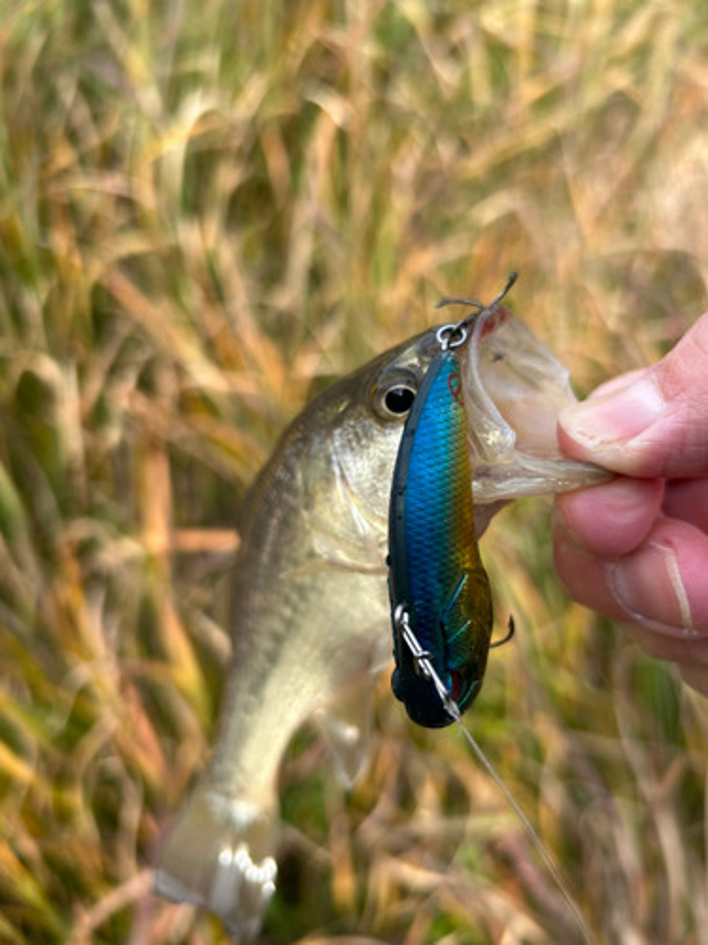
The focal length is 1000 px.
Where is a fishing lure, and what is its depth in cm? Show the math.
Location: (438, 547)
Endpoints: (435, 724), (465, 301)
Apparent span = sqrt((465 - 435)^2 + (724 - 301)^2) = 424 px
Real span: about 6.2 cm
Distance = focal length * real span / apparent span = 1000 * 6.2 / 424 = 14.6 cm
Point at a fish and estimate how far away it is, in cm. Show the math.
Location: (342, 588)
Endpoints: (172, 900), (495, 305)
Apparent span = sqrt((495 - 172)^2 + (900 - 305)^2) = 677 px
Real span: about 13.6 cm
Distance = focal length * real span / apparent span = 1000 * 13.6 / 677 = 20.1 cm
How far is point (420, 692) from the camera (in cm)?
14.5
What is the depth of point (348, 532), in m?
0.190
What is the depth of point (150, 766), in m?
0.289
